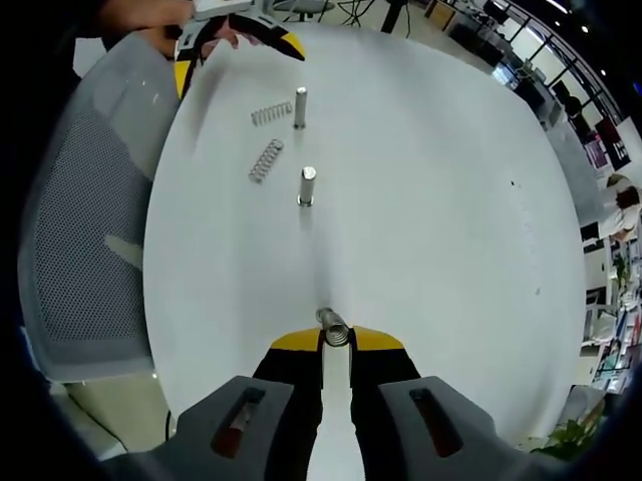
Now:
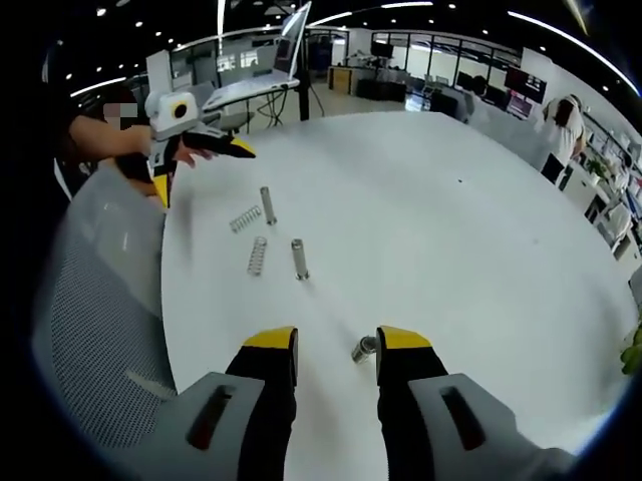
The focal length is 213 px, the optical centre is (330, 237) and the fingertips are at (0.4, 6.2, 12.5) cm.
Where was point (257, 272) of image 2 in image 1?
[259, 178]
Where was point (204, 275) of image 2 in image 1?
[203, 164]
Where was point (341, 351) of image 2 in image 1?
[310, 303]
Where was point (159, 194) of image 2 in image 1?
[176, 80]
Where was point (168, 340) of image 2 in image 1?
[149, 218]
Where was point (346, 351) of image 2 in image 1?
[314, 306]
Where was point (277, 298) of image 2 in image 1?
[268, 217]
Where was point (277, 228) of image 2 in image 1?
[302, 135]
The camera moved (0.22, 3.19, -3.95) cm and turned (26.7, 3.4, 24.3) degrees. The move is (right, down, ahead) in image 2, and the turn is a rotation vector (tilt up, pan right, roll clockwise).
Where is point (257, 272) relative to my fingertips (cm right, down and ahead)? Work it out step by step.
In image 1: (259, 178)
Lens distortion: too large to triangulate
Depth by eye ≈ 24.9 cm
Right of the camera ≈ -8.9 cm
Down from the camera ≈ 4.3 cm
Offset = (right, down, depth) − fingertips = (-8.9, 4.3, 24.9) − (0.4, 6.2, 12.5) = (-9.3, -1.9, 12.4) cm
If I closed now, would that point be between the fingertips? no
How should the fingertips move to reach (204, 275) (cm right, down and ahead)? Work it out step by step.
In image 1: (203, 164)
Lens distortion: too large to triangulate
Depth by eye ≈ 24.2 cm
Right of the camera ≈ -16.6 cm
Down from the camera ≈ 5.0 cm
Offset = (right, down, depth) − fingertips = (-16.6, 5.0, 24.2) − (0.4, 6.2, 12.5) = (-17.0, -1.2, 11.7) cm
If I closed now, would that point be between the fingertips? no
